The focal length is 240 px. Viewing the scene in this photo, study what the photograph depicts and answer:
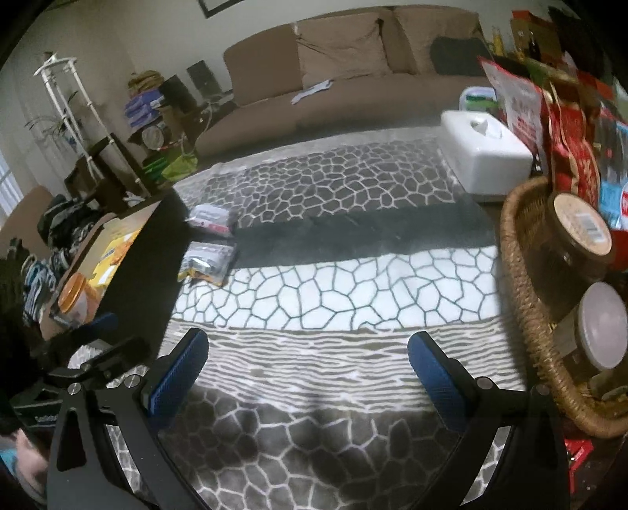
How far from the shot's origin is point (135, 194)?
1.320 metres

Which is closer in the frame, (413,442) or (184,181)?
(413,442)

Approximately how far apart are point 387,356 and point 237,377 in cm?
16.5

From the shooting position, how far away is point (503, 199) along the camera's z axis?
26.8 cm

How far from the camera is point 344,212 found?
0.365 metres

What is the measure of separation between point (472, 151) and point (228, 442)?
0.455 m

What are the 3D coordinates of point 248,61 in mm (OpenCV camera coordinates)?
(-397, -1334, 1177)

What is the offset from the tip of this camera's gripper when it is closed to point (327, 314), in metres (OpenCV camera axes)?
(0.021, 0.023, 0.135)

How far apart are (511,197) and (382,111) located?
84.8cm

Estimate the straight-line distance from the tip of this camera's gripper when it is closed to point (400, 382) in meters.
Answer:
0.130

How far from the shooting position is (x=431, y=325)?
216mm

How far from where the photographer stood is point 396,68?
100.2 cm

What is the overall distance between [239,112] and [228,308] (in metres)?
1.392

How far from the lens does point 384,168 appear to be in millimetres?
411

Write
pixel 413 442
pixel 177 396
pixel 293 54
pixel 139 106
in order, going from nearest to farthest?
pixel 177 396 → pixel 413 442 → pixel 293 54 → pixel 139 106

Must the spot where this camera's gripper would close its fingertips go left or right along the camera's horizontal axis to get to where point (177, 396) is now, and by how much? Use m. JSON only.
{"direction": "left", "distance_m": 0.052}

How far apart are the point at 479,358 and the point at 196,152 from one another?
147.1 cm

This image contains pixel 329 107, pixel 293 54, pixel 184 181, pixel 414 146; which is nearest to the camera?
pixel 414 146

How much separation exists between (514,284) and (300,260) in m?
0.258

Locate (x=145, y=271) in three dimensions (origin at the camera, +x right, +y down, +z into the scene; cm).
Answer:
(-23.9, 1.7, 29.8)

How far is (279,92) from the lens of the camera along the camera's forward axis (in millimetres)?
1272

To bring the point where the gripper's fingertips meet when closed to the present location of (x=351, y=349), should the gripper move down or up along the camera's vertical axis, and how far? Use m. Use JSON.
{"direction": "down", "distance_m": 0.053}

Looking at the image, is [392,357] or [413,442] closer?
[413,442]

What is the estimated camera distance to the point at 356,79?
101.4 cm

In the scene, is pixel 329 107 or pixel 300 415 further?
pixel 329 107

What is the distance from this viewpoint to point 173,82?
1324mm

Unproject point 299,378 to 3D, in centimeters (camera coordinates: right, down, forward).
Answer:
(-0.8, 11.9, 22.5)
